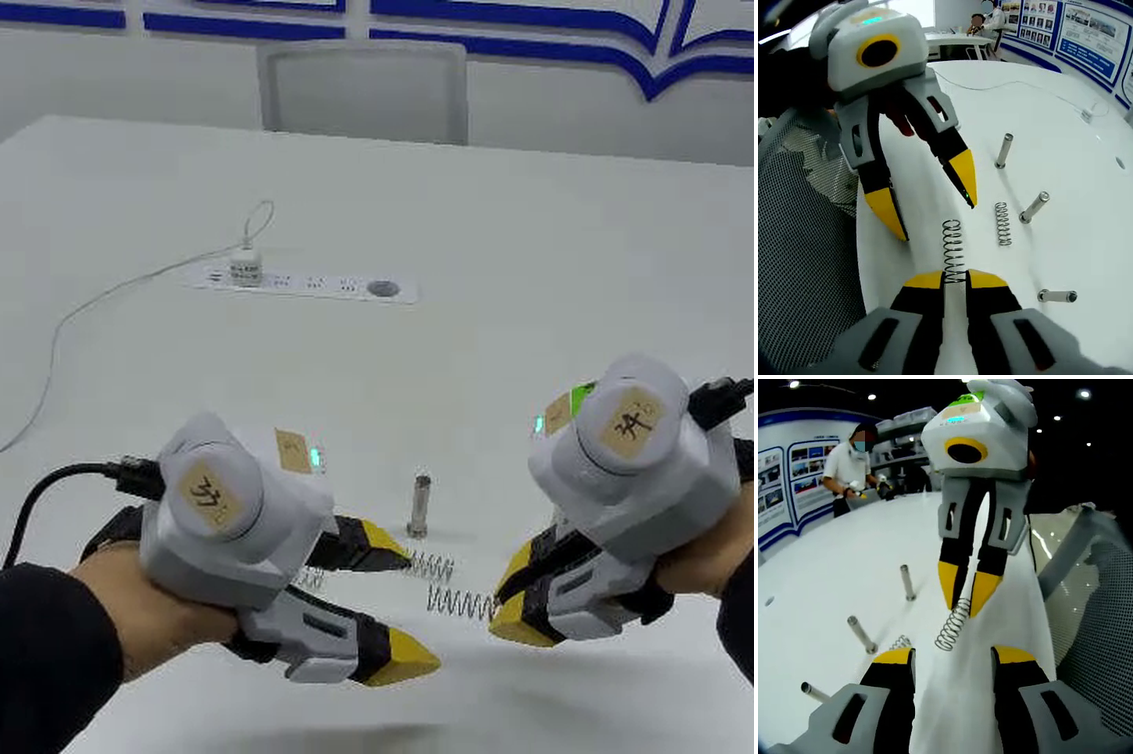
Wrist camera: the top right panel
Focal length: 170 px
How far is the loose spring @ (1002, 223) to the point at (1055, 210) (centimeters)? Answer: 8.8 centimeters
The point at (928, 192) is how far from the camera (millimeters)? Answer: 220 millimeters
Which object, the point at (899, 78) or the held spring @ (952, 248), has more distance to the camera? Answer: the held spring @ (952, 248)
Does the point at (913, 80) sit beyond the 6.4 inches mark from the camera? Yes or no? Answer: no
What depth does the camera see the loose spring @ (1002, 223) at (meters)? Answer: 0.192 meters
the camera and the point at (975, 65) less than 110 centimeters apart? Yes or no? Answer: yes
